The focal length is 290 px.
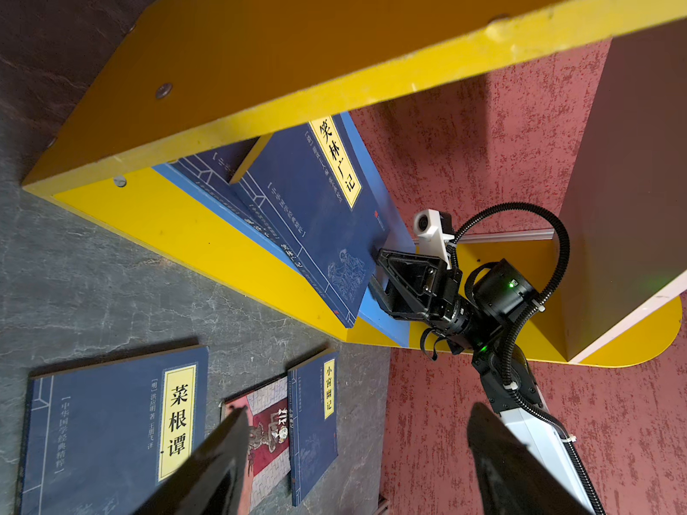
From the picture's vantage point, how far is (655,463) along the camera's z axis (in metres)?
0.60

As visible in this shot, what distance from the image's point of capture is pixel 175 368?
29.1cm

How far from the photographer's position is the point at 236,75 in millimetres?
130

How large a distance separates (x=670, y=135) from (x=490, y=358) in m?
0.26

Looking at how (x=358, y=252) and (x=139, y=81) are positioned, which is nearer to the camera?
(x=139, y=81)

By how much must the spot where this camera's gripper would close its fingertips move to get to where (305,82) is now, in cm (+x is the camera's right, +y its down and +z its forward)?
(-1.7, -10.8, 0.8)

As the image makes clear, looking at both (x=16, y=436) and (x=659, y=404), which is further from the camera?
(x=659, y=404)

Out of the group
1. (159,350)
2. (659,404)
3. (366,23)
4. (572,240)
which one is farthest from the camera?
(659,404)

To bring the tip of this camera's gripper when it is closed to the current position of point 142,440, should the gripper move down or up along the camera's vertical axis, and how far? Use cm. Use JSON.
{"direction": "down", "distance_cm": 9.9}

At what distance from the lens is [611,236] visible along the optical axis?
0.819ft

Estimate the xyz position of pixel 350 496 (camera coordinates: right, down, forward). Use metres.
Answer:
(0.017, 0.476, 0.619)

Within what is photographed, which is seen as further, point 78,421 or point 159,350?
point 159,350

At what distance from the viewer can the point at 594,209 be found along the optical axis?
0.28 meters

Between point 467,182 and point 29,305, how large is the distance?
0.75 metres

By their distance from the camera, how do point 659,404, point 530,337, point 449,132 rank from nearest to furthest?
1. point 530,337
2. point 449,132
3. point 659,404

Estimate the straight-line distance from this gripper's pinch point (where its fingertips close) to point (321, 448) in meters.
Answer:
0.48

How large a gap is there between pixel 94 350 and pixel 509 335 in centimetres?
41.3

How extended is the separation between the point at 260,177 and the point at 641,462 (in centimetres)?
95.9

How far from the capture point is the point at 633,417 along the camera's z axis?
25.18 inches

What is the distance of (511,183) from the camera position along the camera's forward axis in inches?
26.70

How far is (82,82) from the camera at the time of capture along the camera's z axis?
0.25 metres

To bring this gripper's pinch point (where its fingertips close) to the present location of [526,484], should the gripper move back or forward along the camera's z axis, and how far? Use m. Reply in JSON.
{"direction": "back", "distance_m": 0.033}

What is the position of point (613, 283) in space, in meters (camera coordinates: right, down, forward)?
(0.246, 0.022, 0.249)

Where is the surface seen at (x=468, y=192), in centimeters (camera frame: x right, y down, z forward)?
(32.9, -15.9, 73.9)

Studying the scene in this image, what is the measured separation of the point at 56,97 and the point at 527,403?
510 millimetres

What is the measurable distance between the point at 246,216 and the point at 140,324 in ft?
0.56

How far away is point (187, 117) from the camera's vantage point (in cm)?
13.5
